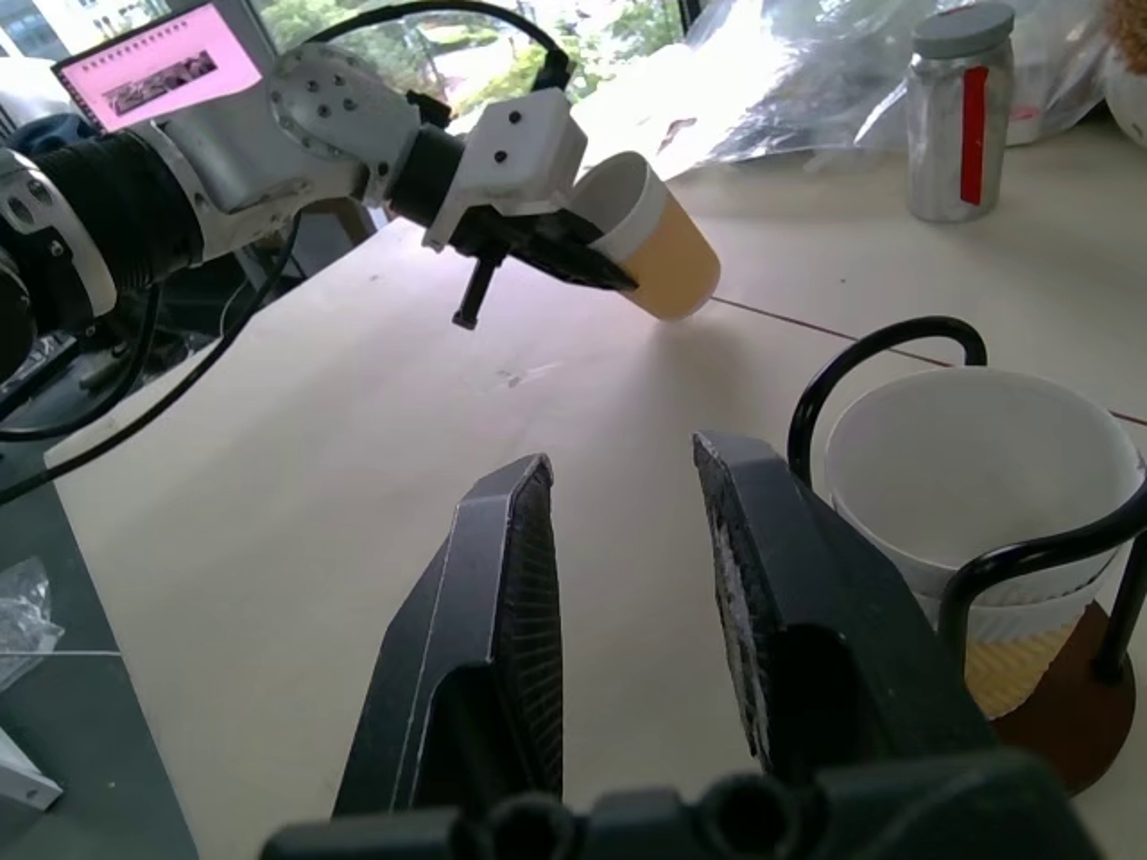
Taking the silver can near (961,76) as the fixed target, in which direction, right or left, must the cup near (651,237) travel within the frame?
right
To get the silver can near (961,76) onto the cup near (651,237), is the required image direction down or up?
down
